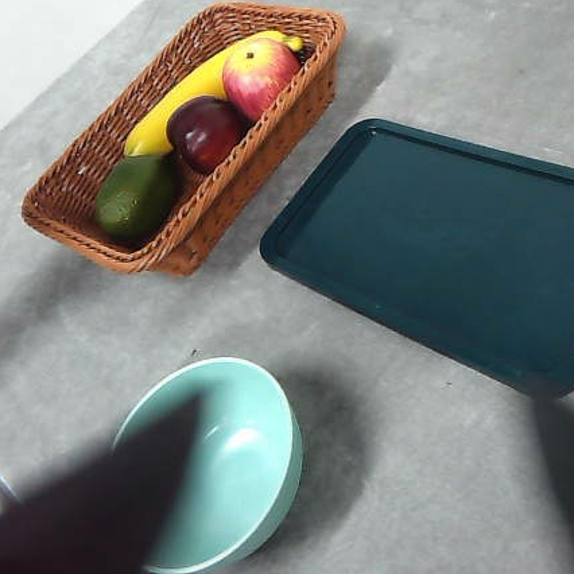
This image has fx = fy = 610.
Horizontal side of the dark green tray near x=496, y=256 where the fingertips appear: left
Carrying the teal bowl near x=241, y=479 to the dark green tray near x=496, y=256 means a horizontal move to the right in the frame.
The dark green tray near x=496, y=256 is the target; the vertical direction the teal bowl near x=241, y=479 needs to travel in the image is up.
